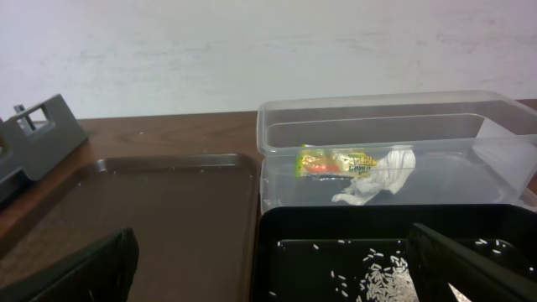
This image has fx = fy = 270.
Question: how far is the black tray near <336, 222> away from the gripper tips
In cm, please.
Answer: roughly 21.4 cm

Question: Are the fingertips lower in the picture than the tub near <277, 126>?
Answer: Yes.

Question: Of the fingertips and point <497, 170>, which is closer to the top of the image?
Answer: Point <497, 170> is closer to the top edge than the fingertips.

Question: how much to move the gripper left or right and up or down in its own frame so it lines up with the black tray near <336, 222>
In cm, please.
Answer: Go 7.5 cm right and 12.1 cm down.

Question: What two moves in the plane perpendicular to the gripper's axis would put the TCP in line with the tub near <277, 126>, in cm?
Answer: Move the gripper 1.4 cm right and 5.8 cm down.

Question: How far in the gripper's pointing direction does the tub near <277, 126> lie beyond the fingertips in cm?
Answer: 29.2 cm in the pointing direction.

